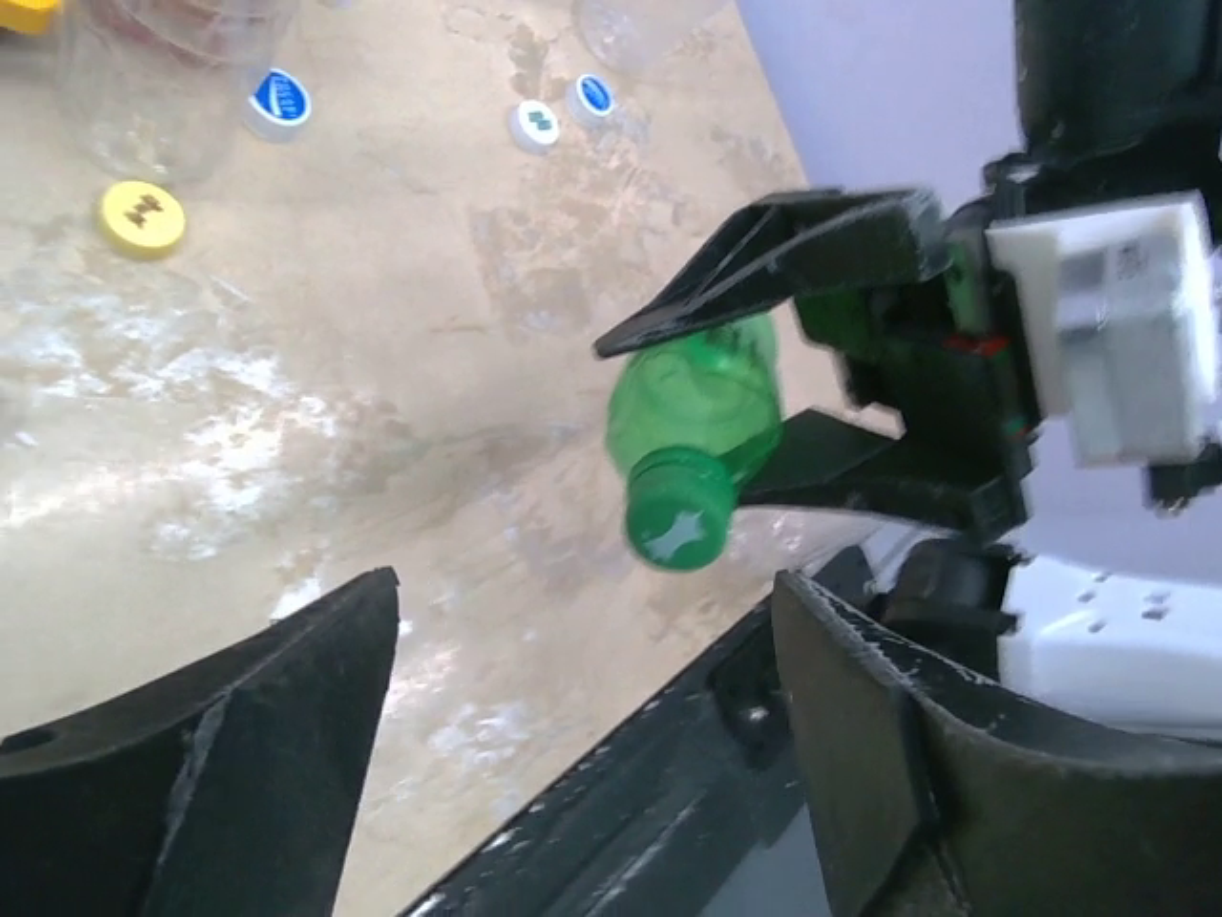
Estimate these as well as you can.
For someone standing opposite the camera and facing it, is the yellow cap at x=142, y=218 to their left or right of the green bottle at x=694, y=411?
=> right
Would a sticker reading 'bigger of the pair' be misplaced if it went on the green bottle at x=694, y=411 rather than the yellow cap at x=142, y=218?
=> no
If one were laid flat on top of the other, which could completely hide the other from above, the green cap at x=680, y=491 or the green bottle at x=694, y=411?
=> the green bottle
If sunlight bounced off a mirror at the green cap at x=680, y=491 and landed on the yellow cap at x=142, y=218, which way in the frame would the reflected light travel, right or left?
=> left
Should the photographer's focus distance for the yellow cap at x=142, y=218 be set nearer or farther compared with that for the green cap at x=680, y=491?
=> farther
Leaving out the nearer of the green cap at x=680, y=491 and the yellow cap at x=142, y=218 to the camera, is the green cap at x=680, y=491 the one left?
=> no
